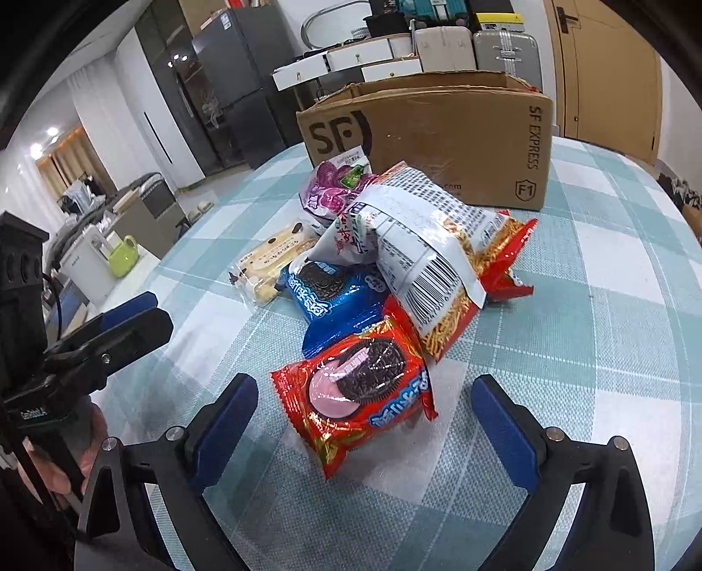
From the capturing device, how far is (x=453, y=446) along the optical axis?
0.10 metres

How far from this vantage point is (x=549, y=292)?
13.7cm

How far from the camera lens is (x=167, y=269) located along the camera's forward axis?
0.993 feet

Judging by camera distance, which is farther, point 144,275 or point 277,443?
point 144,275

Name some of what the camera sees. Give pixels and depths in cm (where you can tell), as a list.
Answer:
- red cookie packet (358, 389): 10.5 cm
- open cardboard box (443, 132): 16.1 cm
- noodle-snack bag (432, 251): 9.7 cm
- checked tablecloth (614, 334)

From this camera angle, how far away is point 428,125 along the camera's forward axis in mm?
160

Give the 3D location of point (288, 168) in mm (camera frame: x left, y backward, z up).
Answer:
(127, -404, 229)

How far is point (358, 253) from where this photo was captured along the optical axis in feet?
0.40

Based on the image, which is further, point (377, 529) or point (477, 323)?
point (477, 323)

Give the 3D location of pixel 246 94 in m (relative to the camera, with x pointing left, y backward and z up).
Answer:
(0.899, -1.456, 1.614)

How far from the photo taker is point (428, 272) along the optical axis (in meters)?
0.10

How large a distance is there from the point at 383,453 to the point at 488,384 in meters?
0.06

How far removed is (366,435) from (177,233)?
2023mm

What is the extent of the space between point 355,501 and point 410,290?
9.7 centimetres

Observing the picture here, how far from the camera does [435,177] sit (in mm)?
194

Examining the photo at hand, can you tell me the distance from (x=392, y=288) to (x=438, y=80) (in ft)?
0.95

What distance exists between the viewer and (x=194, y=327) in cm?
20.5

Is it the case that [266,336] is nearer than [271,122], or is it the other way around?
[266,336]
